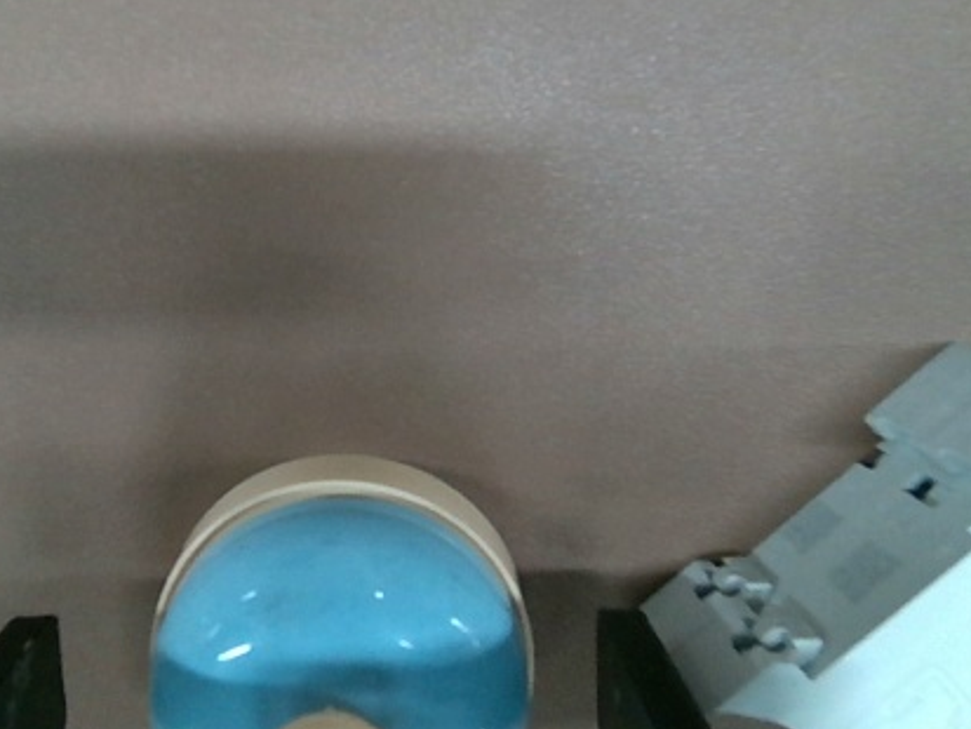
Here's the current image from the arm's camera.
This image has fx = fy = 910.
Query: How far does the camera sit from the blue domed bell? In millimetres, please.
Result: The blue domed bell sits about 123 mm away.
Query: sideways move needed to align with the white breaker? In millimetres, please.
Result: Roughly 85 mm right.
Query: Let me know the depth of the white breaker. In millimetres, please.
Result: I'd say 120 mm.
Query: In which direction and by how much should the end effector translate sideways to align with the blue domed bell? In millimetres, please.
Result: It's 4 mm right.
